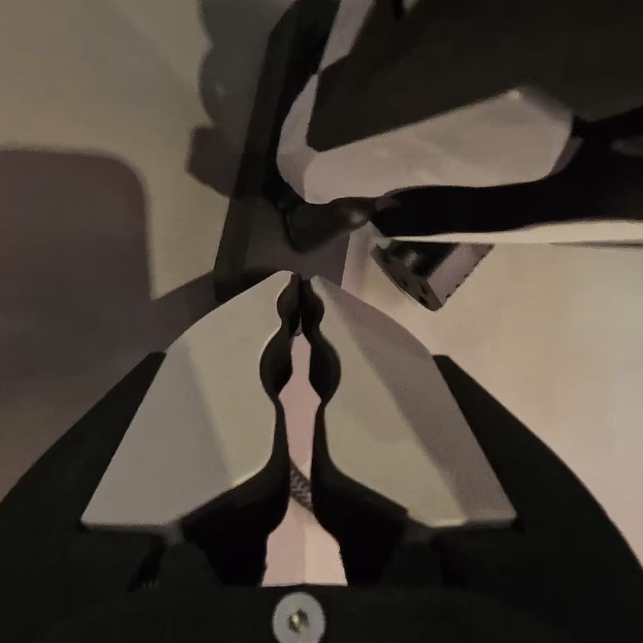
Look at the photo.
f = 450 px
The z-distance from the camera to the point at (221, 130) is 6in.
The distance of the point at (221, 130) from the point at (299, 217) is about 2in.
Comparing the point at (405, 513) and the point at (299, 217), the smaller distance from the camera belongs to the point at (405, 513).
